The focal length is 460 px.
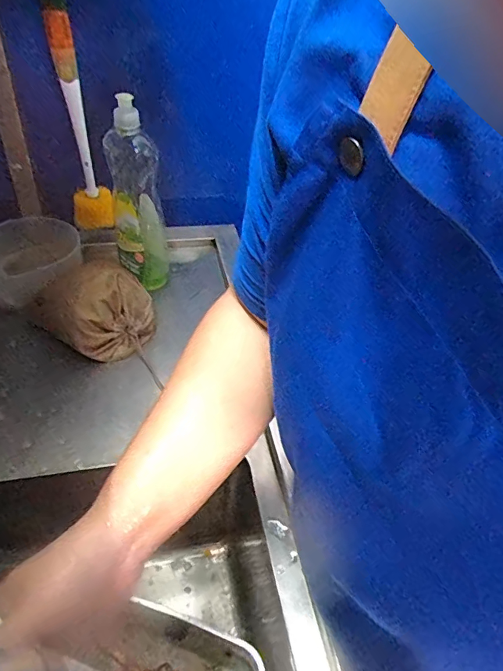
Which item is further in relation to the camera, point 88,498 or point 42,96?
point 42,96

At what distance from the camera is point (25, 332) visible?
2.085ft

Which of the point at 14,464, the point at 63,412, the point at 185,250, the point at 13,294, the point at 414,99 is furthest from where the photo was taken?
the point at 185,250

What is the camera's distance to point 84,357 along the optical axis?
60.8 cm

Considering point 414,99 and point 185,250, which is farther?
point 185,250

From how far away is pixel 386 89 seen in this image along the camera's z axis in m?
0.177

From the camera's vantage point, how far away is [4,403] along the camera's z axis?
55.3 cm

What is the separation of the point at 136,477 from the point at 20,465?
0.244 m

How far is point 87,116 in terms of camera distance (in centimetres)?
63.4

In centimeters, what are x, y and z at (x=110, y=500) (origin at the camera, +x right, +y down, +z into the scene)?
(-9.8, 11.4, 31.7)

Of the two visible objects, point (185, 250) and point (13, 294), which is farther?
point (185, 250)

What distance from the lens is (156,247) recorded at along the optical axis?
2.279ft

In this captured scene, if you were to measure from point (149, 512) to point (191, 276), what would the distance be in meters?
0.496

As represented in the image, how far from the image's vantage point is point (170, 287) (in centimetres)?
73.2

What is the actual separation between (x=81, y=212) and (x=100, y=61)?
0.721 feet

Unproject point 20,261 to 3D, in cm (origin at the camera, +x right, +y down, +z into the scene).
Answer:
(-37.2, -11.9, 72.9)

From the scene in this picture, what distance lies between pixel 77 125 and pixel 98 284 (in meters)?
0.236

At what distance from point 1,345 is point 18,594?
0.401 m

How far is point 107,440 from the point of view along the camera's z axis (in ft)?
1.730

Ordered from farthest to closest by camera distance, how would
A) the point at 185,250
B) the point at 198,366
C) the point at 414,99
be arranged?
the point at 185,250
the point at 198,366
the point at 414,99

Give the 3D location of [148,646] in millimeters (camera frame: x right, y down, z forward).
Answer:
(-131, 395, 586)

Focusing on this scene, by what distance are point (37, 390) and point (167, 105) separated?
40.0 centimetres

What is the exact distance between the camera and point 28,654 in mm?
231
